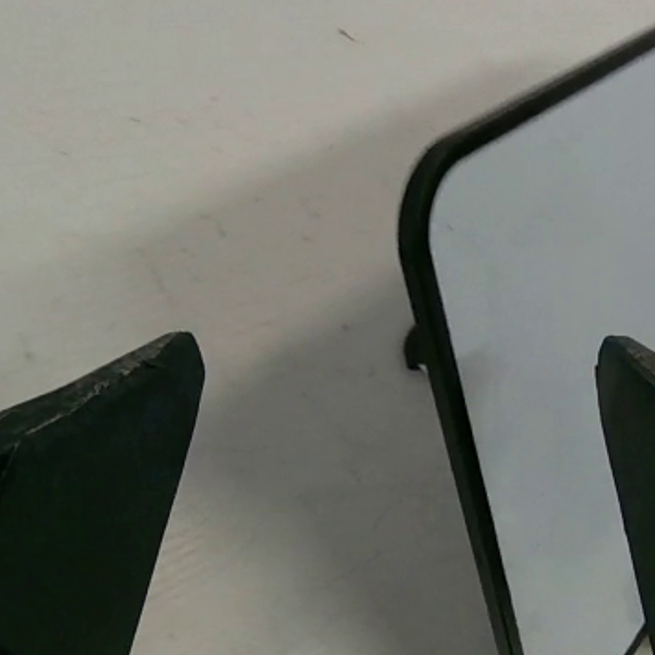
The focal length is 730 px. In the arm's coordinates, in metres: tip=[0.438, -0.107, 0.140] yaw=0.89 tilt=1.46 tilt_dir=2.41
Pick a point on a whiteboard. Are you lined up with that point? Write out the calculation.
Whiteboard: pixel (646, 198)
Where the gripper would land if lowered straight down: (237, 499)
Gap right in the picture ≈ 0.090 m
Gap up in the picture ≈ 0.078 m
Picture right, in the arm's axes = (cos(yaw), sin(yaw)) = (cos(0.89), sin(0.89)) = (0.629, 0.777)
Picture up, in the arm's axes = (-sin(yaw), cos(yaw)) = (-0.777, 0.629)
Move = gap right × picture right + gap up × picture up = 0.090 × (0.629, 0.777) + 0.078 × (-0.777, 0.629) = (-0.004, 0.119) m
Goal = tip + move = (0.438, -0.107) + (-0.004, 0.119) = (0.434, 0.012) m
Distance to move = √((-0.004)² + 0.119²) = 0.119 m
Lined up (within 0.02 m)? 0.119 ≥ 0.02, so no
